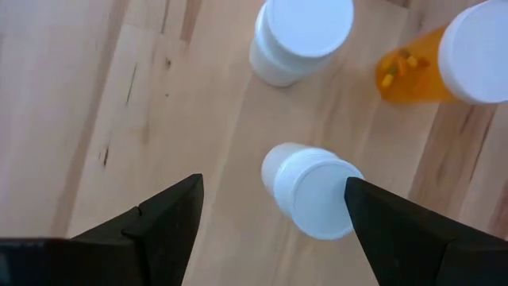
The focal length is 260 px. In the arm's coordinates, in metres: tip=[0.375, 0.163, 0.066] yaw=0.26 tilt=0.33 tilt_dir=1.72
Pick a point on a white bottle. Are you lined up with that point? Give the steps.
White bottle: pixel (311, 195)
Where the gripper would land: (279, 189)
Gap right in the picture ≈ 0.013 m
Gap up in the picture ≈ -0.001 m
Picture right, in the arm's axes = (cos(yaw), sin(yaw)) = (cos(0.26), sin(0.26)) = (0.966, 0.257)
Picture up, in the arm's axes = (-sin(yaw), cos(yaw)) = (-0.257, 0.966)
Move = gap right × picture right + gap up × picture up = 0.013 × (0.966, 0.257) + (-0.001) × (-0.257, 0.966) = (0.013, 0.002) m
New position = tip + move = (0.375, 0.163) + (0.013, 0.002) = (0.388, 0.165) m
Distance to move = √(0.013² + 0.002²) = 0.013 m
Lined up (within 0.02 m)? 0.013 < 0.02, so yes
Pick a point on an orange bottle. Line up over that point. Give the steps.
Orange bottle: pixel (429, 60)
Where the gripper would land: (279, 189)
Gap right in the picture ≈ 0.075 m
Gap up in the picture ≈ 0.061 m
Picture right, in the arm's axes = (cos(yaw), sin(yaw)) = (cos(0.26), sin(0.26)) = (0.966, 0.257)
Picture up, in the arm's axes = (-sin(yaw), cos(yaw)) = (-0.257, 0.966)
Move = gap right × picture right + gap up × picture up = 0.075 × (0.966, 0.257) + 0.061 × (-0.257, 0.966) = (0.057, 0.078) m
New position = tip + move = (0.375, 0.163) + (0.057, 0.078) = (0.432, 0.241) m
Distance to move = √(0.057² + 0.078²) = 0.097 m
Lined up before the move (within 0.02 m)? 0.097 ≥ 0.02, so no
